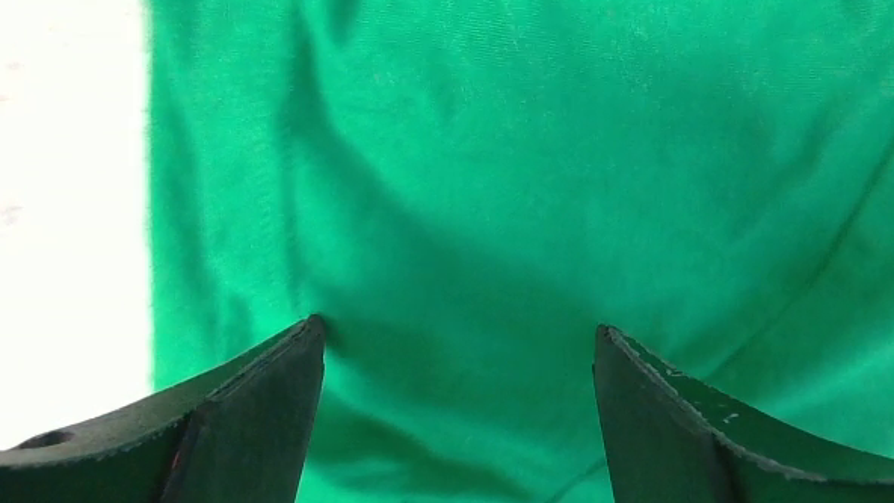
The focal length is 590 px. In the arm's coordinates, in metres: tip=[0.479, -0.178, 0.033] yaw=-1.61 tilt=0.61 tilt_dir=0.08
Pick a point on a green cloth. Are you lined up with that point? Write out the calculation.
Green cloth: pixel (474, 132)
Where the gripper would land if lowered vertically: (464, 316)
Gap right in the picture ≈ 0.003 m
Gap up in the picture ≈ 0.049 m
Picture right, in the arm's axes = (cos(yaw), sin(yaw)) = (cos(-1.61), sin(-1.61)) = (-0.039, -0.999)
Picture up, in the arm's axes = (-sin(yaw), cos(yaw)) = (0.999, -0.039)
Move = gap right × picture right + gap up × picture up = 0.003 × (-0.039, -0.999) + 0.049 × (0.999, -0.039) = (0.049, -0.005) m
Target = tip + move = (0.479, -0.178) + (0.049, -0.005) = (0.528, -0.183) m
Distance to move = √(0.049² + (-0.005)²) = 0.049 m
Lined up (within 0.02 m)? 0.049 ≥ 0.02, so no
